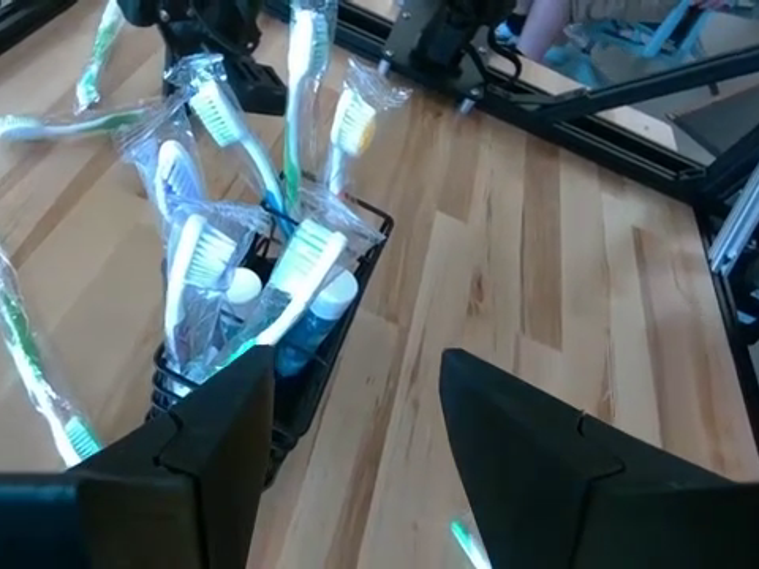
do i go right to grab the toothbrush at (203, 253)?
No
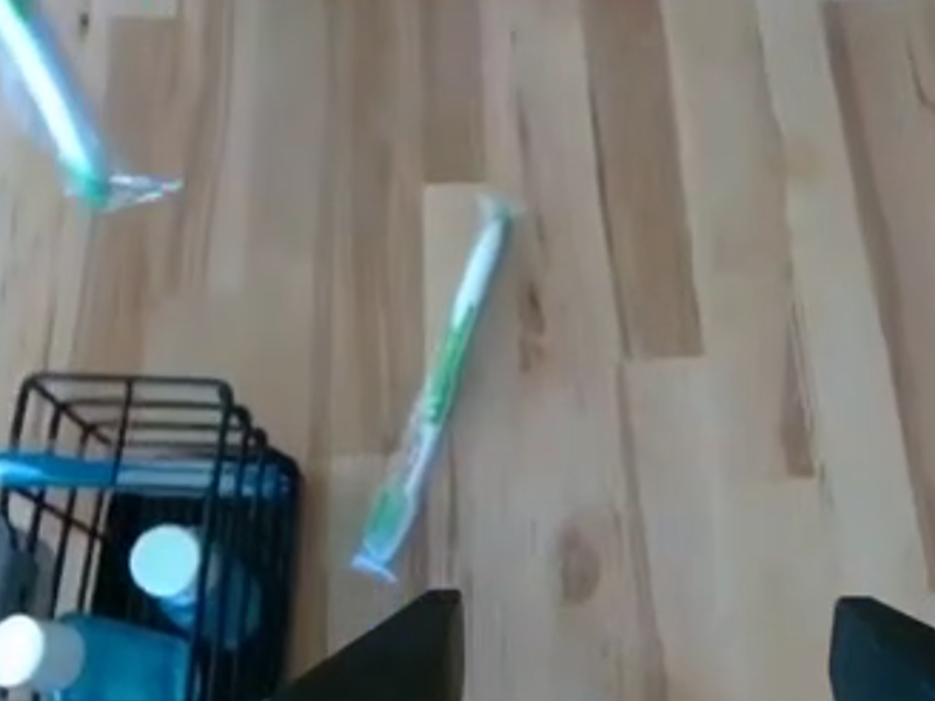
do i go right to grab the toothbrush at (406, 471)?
No
